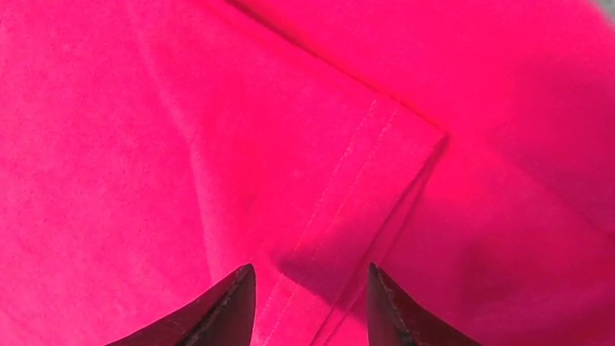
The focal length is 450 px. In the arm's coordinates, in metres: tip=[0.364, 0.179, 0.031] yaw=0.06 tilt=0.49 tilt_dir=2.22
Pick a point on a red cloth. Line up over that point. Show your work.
Red cloth: pixel (173, 120)
Going straight down, the gripper lands at: (318, 260)
Gap right in the image: about -0.051 m
Gap up in the image: about 0.046 m
Image right, in the arm's axes = (cos(yaw), sin(yaw)) = (cos(0.06), sin(0.06)) = (0.998, 0.060)
Image up, in the arm's axes = (-sin(yaw), cos(yaw)) = (-0.060, 0.998)
Move = gap right * image right + gap up * image up = -0.051 * (0.998, 0.060) + 0.046 * (-0.060, 0.998) = (-0.054, 0.043) m
New position = tip + move = (0.364, 0.179) + (-0.054, 0.043) = (0.310, 0.222) m
Distance to move = sqrt((-0.054)^2 + 0.043^2) = 0.069 m
Already lined up (within 0.02 m)? 0.069 >= 0.02, so no
